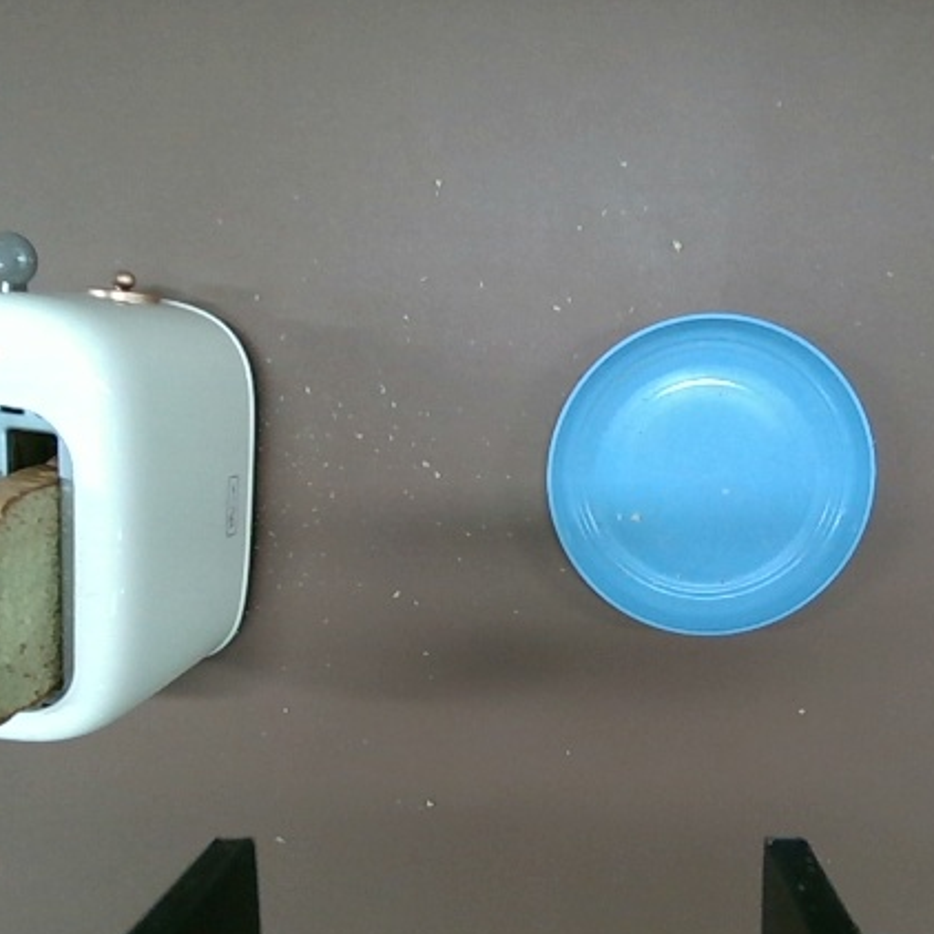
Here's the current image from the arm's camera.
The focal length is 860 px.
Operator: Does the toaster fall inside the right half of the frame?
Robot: no
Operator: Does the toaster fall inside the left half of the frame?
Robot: yes
